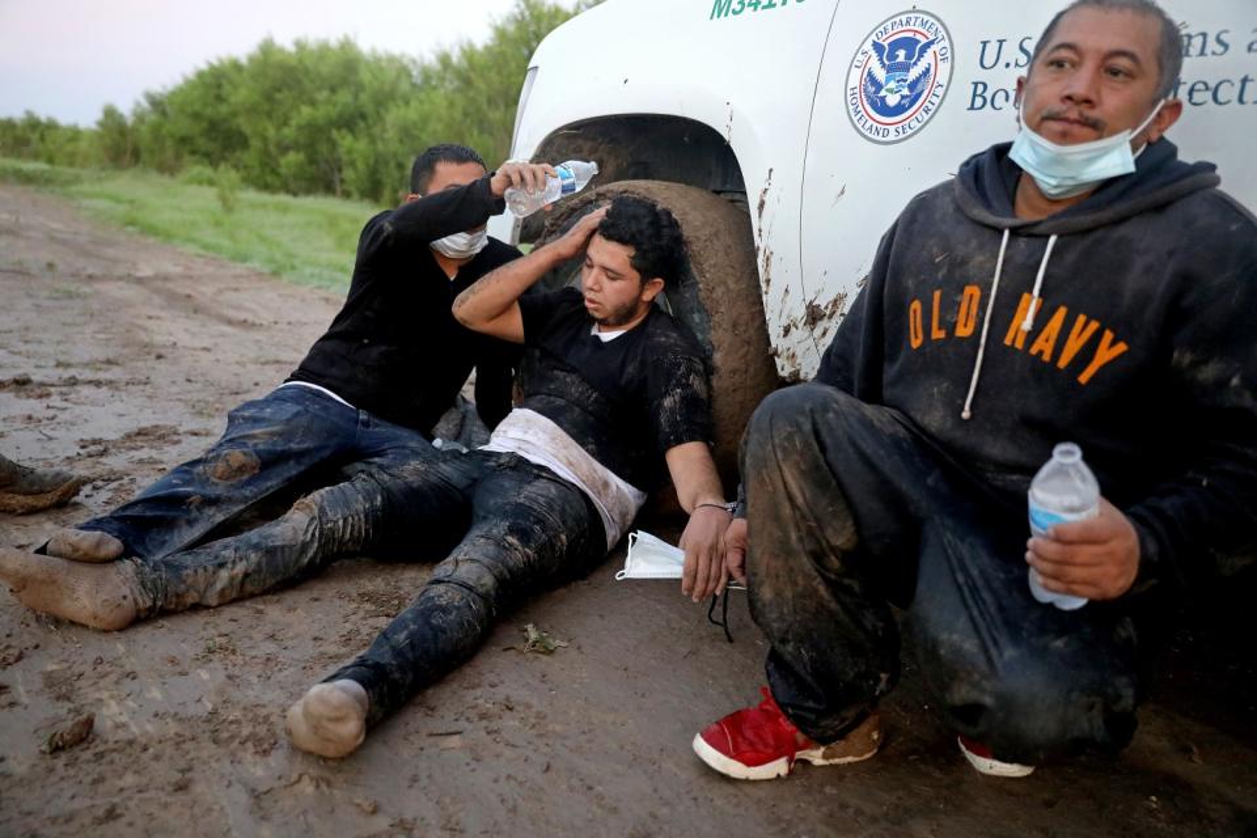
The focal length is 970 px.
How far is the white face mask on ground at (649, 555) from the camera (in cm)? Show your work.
Edges: (615, 574), (682, 574)
Real span ≈ 19.6 cm
Span in the image = 682 - 615 = 67 px
Distance = focal length · real span / span in the image = 970 · 19.6 / 67 = 283.8 cm
